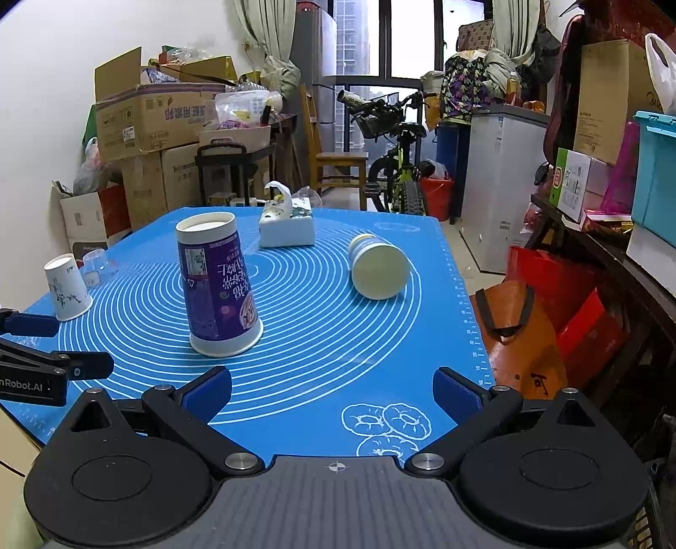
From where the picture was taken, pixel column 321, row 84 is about 218 centimetres away.
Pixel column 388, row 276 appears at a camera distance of 36 centimetres.
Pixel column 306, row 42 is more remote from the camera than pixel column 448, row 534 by 184 centimetres.
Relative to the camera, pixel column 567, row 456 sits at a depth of 4 centimetres.
